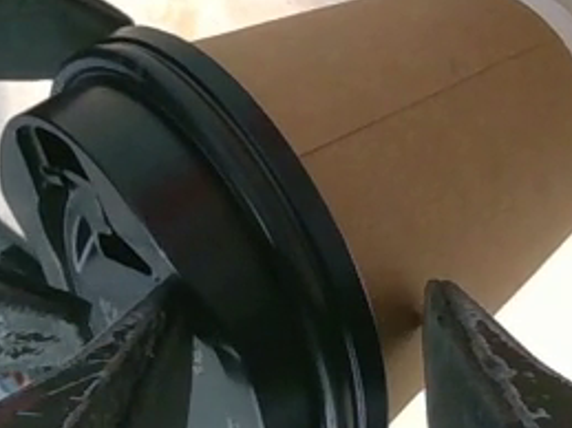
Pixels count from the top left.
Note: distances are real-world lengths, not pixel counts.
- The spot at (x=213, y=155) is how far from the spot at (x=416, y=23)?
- about 2.2 in
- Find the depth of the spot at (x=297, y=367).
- about 5.6 in
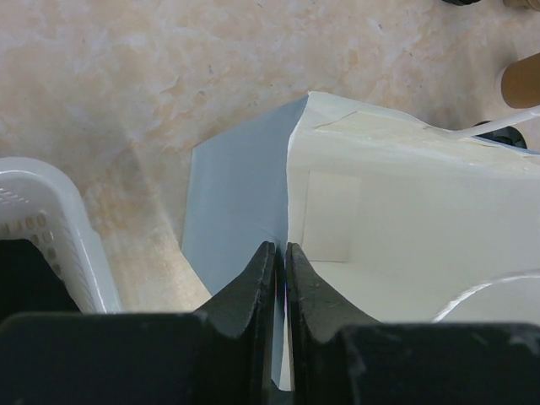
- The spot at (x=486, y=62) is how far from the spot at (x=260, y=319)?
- about 23.0 in
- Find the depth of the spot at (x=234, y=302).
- about 3.3 in
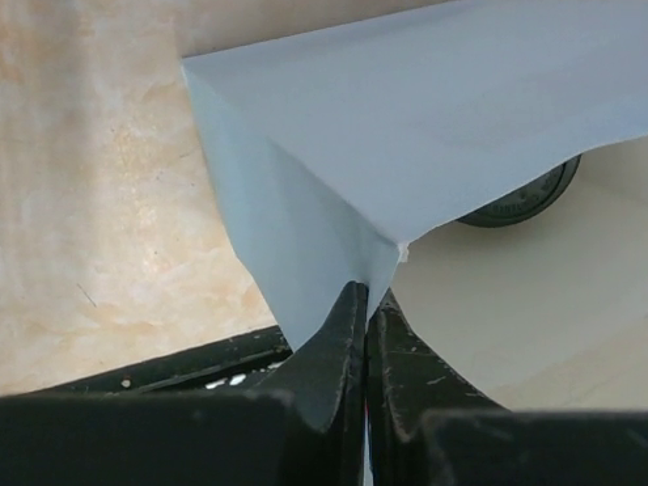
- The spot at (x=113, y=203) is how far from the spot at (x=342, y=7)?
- about 7.3 in
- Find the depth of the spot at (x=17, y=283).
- about 13.8 in
